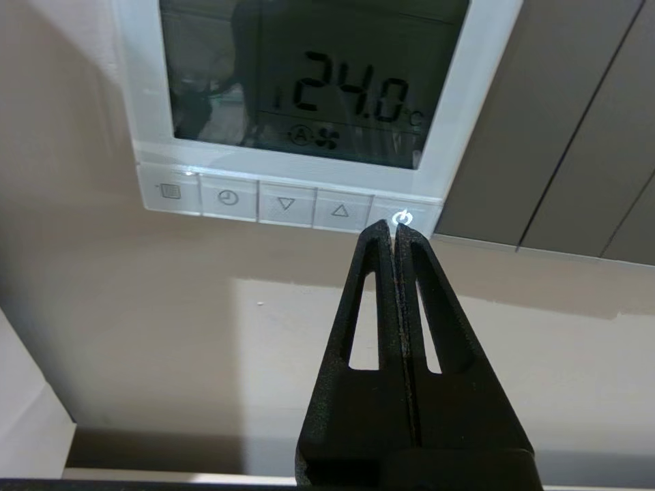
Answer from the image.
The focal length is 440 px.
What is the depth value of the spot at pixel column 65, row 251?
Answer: Roughly 6.6 inches.
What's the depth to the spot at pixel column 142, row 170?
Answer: Roughly 4.8 inches.
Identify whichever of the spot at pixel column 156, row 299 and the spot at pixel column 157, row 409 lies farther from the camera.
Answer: The spot at pixel column 157, row 409.
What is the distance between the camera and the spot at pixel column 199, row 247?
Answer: Roughly 6.5 inches.
